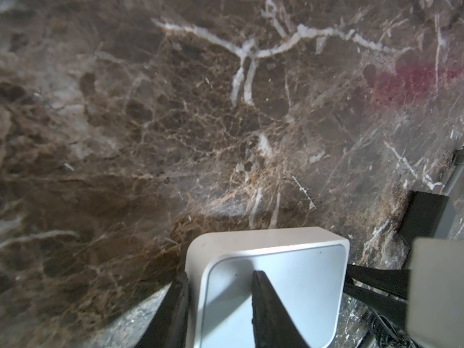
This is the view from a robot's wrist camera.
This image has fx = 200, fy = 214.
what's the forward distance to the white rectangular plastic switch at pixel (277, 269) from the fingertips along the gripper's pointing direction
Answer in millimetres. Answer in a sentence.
The approach depth from the fingertips to the white rectangular plastic switch at pixel (277, 269) is about 7 millimetres.
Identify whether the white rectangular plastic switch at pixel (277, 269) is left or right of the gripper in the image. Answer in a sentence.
Relative to my fingers, the white rectangular plastic switch at pixel (277, 269) is on my right.
